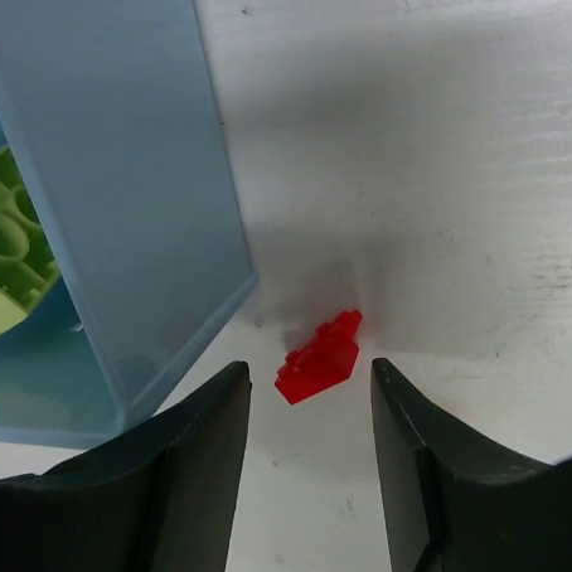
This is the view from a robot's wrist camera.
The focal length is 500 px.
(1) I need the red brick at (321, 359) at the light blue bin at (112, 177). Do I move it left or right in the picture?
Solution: Left.
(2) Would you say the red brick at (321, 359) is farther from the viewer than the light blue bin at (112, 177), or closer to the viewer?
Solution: Farther.
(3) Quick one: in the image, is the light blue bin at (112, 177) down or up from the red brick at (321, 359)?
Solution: Up.
